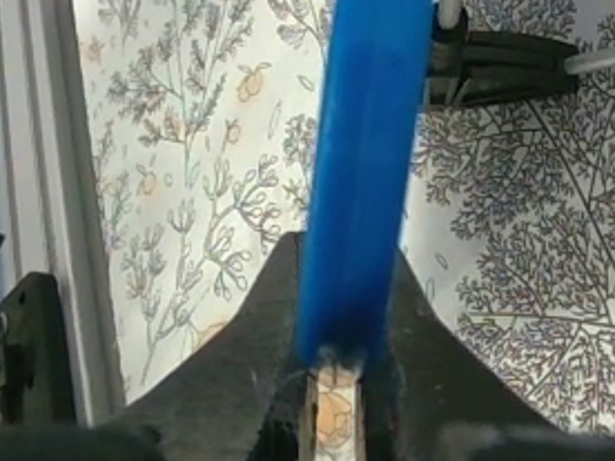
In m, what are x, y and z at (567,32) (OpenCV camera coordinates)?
(0.071, -0.054, 0.257)

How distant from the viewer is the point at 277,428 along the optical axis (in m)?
0.08

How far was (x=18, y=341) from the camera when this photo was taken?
0.43 meters

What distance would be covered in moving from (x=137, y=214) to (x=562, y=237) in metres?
0.20

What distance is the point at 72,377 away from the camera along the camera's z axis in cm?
41.2

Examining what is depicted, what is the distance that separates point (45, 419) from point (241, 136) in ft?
0.49

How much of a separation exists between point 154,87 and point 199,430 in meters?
0.34

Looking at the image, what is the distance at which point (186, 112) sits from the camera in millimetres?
387

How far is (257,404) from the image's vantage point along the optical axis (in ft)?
0.28

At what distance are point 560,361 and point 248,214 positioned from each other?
0.454 ft

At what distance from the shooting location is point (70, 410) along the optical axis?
0.41 meters

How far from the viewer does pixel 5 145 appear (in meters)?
0.50

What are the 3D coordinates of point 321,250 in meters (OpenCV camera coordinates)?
(0.001, 0.002, 0.093)

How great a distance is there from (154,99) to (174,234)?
0.07 meters

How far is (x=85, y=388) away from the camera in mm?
400

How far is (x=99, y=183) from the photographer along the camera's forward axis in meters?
0.43

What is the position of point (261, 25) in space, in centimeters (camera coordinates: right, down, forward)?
(-1.7, -7.8, 36.0)
